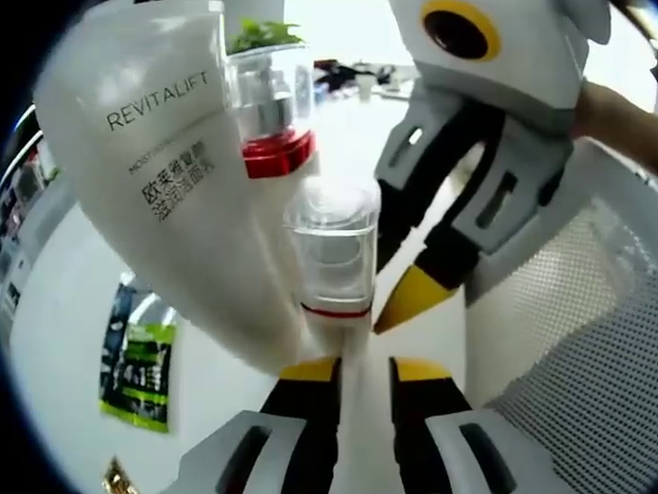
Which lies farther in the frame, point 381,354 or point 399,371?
point 381,354

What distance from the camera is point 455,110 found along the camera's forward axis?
0.08 meters

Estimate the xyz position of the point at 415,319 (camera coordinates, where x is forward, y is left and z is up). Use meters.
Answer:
(0.164, -0.064, -0.054)

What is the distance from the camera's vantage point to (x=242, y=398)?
0.429 feet

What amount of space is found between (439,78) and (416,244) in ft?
0.53

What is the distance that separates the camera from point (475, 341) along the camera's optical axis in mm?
155

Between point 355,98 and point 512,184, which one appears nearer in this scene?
point 512,184

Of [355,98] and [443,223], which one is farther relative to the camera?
[355,98]

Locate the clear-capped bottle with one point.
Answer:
(332,259)

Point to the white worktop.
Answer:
(77, 350)

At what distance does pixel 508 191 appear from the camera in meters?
0.07

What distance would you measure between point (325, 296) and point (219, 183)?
49 millimetres

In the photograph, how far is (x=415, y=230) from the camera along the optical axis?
0.749 ft

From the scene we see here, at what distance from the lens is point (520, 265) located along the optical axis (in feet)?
0.50

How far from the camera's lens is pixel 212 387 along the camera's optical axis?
0.443 feet

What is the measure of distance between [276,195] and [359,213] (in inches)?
1.34

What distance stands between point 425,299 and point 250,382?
5.04 inches

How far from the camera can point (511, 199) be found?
0.07 m

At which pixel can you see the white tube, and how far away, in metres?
(188, 170), 0.046 metres

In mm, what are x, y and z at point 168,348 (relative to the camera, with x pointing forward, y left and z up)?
(154, 138, -82)
